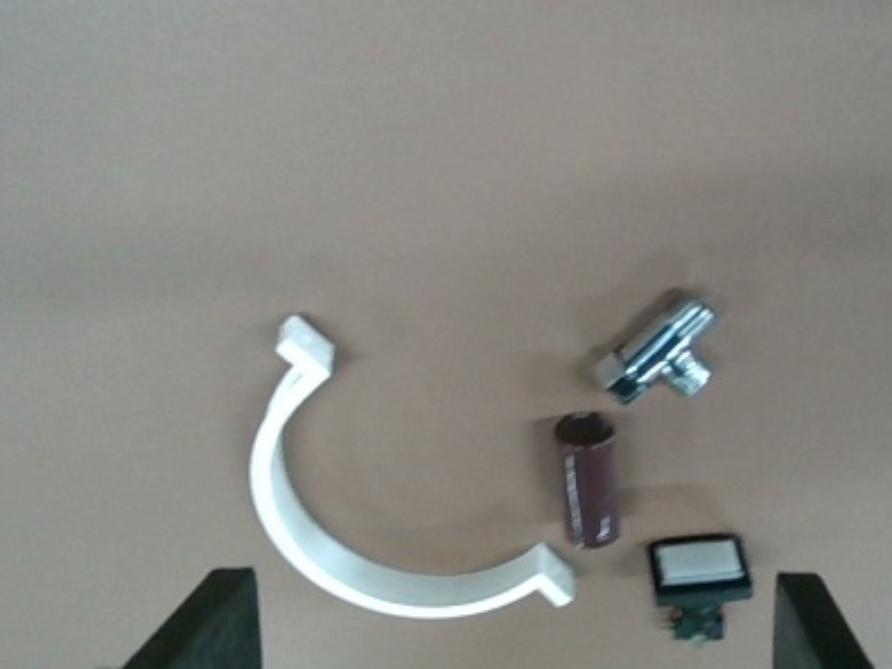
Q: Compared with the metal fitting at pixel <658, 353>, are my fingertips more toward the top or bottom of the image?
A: Bottom
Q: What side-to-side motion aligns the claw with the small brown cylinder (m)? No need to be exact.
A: 0.02 metres right
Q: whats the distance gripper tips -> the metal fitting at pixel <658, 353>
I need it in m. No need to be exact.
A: About 0.24 metres
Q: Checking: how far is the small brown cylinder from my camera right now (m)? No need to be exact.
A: About 0.41 metres
